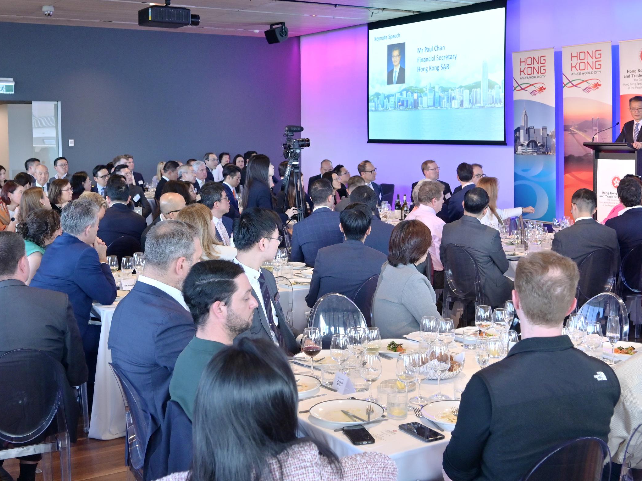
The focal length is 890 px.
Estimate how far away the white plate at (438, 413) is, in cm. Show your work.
Edge pixels: (420, 411), (458, 411)
Physical size parallel to the image plane ≈ 14.4 cm
Apparent size = 458 - 420 = 38 px
Depth = focal length * physical size / apparent size = 890 * 14.4 / 38 = 337.3 cm
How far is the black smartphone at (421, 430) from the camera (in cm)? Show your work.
Edge pixels: (398, 425), (444, 437)
Physical size parallel to the image plane ≈ 17.4 cm
Apparent size = sqrt((444 - 398)^2 + (437 - 425)^2) = 48 px
Depth = focal length * physical size / apparent size = 890 * 17.4 / 48 = 322.6 cm
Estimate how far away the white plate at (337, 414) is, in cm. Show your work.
Edge pixels: (311, 420), (383, 409)
Physical size parallel to the image plane ≈ 28.4 cm
Apparent size = sqrt((383 - 311)^2 + (420 - 409)^2) = 73 px
Depth = focal length * physical size / apparent size = 890 * 28.4 / 73 = 346.2 cm
